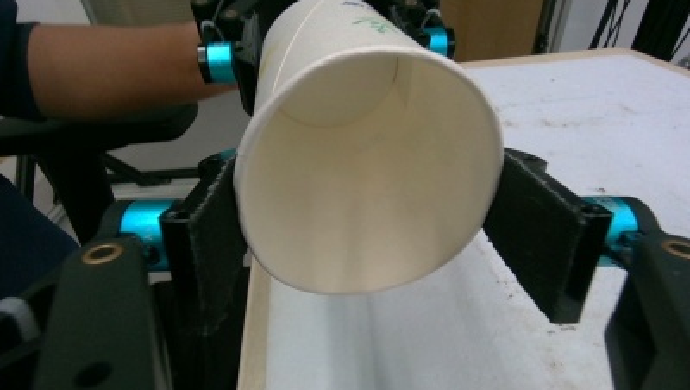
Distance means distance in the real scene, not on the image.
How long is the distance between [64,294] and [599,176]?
361 millimetres

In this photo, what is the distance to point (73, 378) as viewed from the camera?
0.044 m

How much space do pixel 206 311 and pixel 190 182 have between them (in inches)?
59.81

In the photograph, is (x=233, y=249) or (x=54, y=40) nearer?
(x=233, y=249)

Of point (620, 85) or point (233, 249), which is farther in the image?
point (620, 85)

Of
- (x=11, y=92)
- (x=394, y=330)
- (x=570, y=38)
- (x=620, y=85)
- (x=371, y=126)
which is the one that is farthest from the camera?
(x=570, y=38)

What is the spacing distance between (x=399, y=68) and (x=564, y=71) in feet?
1.595

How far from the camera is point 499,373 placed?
18.5cm

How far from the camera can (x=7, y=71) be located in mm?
303

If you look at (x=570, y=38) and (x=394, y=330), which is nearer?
(x=394, y=330)

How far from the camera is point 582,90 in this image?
1.490 feet

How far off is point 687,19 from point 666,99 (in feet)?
3.515

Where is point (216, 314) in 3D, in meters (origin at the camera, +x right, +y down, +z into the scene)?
(-0.027, 0.025, 0.077)

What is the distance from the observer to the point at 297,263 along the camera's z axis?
0.099 meters

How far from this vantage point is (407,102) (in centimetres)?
12.8

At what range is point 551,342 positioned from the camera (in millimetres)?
197

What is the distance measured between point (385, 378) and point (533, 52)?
83.86 inches

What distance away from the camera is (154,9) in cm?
186.9

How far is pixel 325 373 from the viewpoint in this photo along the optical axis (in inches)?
7.50

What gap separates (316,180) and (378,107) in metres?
0.040

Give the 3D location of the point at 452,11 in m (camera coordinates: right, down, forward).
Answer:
(0.508, -0.867, 1.768)

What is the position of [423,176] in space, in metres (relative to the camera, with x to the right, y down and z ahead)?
(0.024, -0.006, 0.117)

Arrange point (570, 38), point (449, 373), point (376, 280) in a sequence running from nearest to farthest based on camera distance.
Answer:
point (376, 280), point (449, 373), point (570, 38)
